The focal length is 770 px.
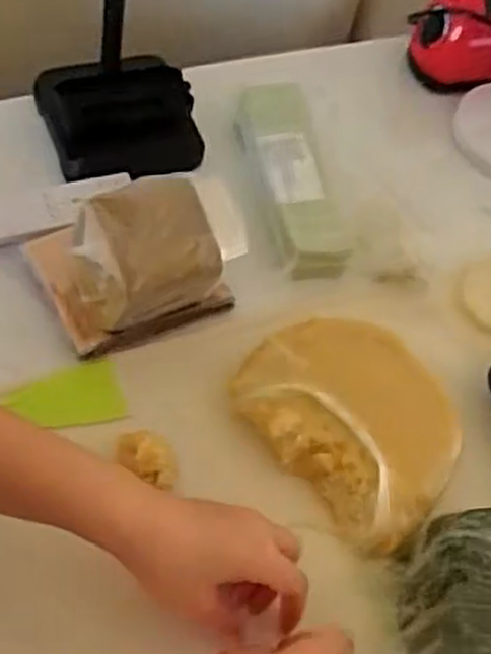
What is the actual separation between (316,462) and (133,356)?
157mm

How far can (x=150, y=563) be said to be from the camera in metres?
0.417

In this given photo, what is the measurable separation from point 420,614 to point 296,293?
27.4 cm

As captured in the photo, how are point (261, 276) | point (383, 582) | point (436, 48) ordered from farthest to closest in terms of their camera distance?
point (436, 48) > point (261, 276) > point (383, 582)

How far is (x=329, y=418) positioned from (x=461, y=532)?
114 millimetres

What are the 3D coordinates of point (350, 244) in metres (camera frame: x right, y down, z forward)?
(0.081, -0.061, 0.635)

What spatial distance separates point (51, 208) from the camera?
0.624 m

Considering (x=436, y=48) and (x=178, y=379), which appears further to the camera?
(x=436, y=48)

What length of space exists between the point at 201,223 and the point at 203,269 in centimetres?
2.9

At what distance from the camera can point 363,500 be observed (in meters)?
0.515

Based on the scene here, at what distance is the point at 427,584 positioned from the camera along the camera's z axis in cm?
47.6

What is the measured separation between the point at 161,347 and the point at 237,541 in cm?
19.8

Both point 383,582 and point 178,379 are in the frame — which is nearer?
point 383,582

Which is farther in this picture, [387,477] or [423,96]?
[423,96]

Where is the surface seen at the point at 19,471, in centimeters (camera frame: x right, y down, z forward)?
(-11.9, 7.6, 38.8)

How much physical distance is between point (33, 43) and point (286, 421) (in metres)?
0.466

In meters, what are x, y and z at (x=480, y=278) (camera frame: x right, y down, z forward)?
(0.187, -0.035, 0.658)

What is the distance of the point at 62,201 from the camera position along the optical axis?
62.8cm

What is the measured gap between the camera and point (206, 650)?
1.443 ft

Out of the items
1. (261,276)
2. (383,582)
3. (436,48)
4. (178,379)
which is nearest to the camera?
(383,582)

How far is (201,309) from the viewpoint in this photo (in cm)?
59.3

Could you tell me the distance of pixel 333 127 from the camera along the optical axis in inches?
29.74

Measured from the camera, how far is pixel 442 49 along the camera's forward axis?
30.84 inches
